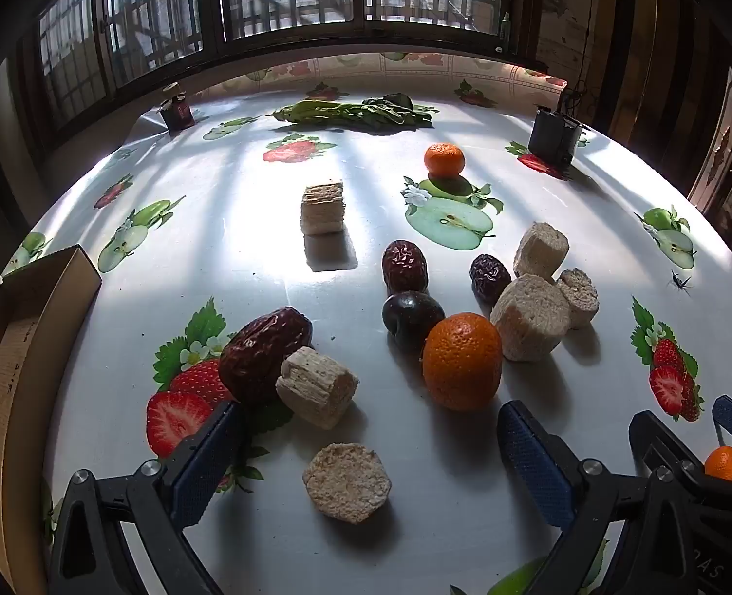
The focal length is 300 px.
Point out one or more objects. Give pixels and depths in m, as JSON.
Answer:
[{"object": "fruit-print table", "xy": [256, 259], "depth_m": 0.164}, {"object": "dark plum", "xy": [412, 317], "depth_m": 0.116}]

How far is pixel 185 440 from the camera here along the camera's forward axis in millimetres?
74

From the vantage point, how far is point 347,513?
72 mm

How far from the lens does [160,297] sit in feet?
0.49

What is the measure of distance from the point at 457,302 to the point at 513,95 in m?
0.52

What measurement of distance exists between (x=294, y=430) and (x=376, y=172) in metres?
0.20

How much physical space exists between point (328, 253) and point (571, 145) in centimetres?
29.6

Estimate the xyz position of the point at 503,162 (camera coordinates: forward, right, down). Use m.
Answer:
(0.255, 0.136, -0.137)

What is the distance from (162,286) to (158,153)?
1.118 ft

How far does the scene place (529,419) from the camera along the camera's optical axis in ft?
0.28

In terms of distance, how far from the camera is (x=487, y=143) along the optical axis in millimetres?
286

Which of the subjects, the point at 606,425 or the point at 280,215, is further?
the point at 280,215

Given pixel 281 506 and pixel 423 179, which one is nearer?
pixel 281 506

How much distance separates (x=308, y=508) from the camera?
85 mm

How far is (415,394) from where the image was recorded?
11.3 centimetres

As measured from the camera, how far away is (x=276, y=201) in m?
0.20

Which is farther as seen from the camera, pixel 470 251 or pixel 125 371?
pixel 470 251

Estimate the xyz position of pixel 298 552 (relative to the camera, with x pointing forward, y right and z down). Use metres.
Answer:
(0.074, -0.024, 0.087)
